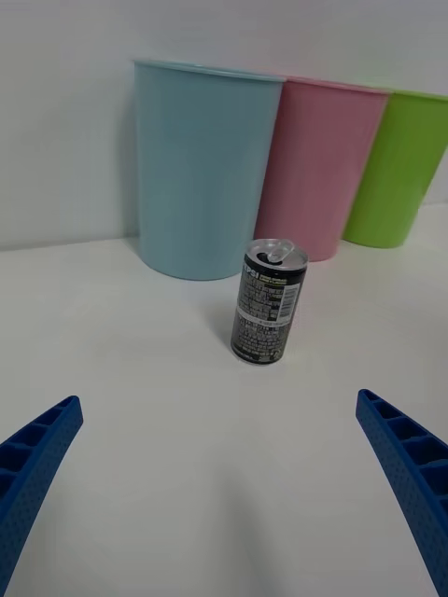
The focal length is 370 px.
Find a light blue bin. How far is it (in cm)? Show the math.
Location: (203, 154)
Edge pixels: (181, 277), (209, 68)
Apparent size = sqrt((209 - 181)**2 + (277 - 68)**2) = 211 px
Actual size ~ 22.3 cm
Distance from the camera = focal length * actual size / apparent size = 370 * 22.3 / 211 = 39.1 cm
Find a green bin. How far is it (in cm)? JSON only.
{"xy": [410, 142], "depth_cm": 51.3}
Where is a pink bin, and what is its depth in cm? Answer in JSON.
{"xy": [319, 150], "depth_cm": 44.2}
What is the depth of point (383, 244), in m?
0.60
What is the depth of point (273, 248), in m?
0.31
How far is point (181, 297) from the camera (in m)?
0.42
